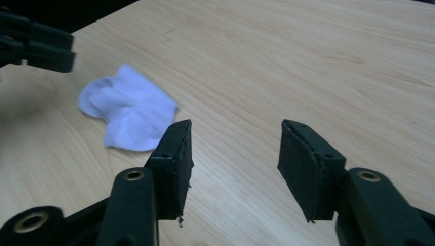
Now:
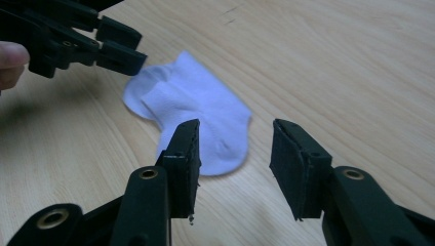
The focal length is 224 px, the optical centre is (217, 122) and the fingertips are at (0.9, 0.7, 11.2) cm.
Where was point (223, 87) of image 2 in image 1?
[156, 88]
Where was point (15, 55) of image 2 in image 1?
out of view
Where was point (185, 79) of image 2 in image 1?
[125, 84]
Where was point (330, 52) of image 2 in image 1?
[241, 57]
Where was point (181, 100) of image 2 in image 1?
[121, 100]
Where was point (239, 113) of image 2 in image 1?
[167, 105]
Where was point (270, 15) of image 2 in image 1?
[199, 33]
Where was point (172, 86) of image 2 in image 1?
[115, 90]
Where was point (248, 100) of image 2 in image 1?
[177, 96]
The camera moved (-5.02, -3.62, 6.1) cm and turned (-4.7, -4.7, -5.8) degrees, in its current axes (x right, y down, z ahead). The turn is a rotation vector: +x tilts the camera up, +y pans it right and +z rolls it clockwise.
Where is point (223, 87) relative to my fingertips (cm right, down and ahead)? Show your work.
In image 1: (156, 88)
Lens distortion: small
Without the rotation = (156, 88) rotated by (4.7, 4.7, 5.8) degrees = (179, 65)
Disparity in x = 179 − 223 = -44 px
Pixels from centre = 179 − 217 = -38 px
Depth = (focal length × move right − pixels from centre × move ahead) ÷ disparity = (224 × (-5.02) − (-38) × 6.1) ÷ (-44) = (-1124.48 − (-231.8)) ÷ (-44) = -892.68 ÷ (-44) = 20.3 cm
Right of the camera = (x − centre x) × depth ÷ focal length = (223 − 217) × 20.3 ÷ 224 = 0.5 cm
Down from the camera = (y − centre y) × depth ÷ focal length = (87 − 122) × 20.3 ÷ 224 = -3.2 cm
Offset = (right, down, depth) − fingertips = (0.5, -3.2, 20.3) − (0.9, 0.7, 11.2) = (-0.4, -3.9, 9.1) cm
Would closing now pinch that exact spot? no
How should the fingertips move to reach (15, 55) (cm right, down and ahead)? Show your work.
In image 1: out of view, so can't triangulate
Depth by eye ≈ 15.4 cm
Right of the camera = (x − centre x) × depth ÷ focal length = (15 − 217) × 15.4 ÷ 224 = -13.9 cm
Down from the camera = (y − centre y) × depth ÷ focal length = (55 − 122) × 15.4 ÷ 224 = -4.6 cm
Offset = (right, down, depth) − fingertips = (-13.9, -4.6, 15.4) − (0.9, 0.7, 11.2) = (-14.8, -5.3, 4.2) cm
Would closing now pinch that exact spot? no
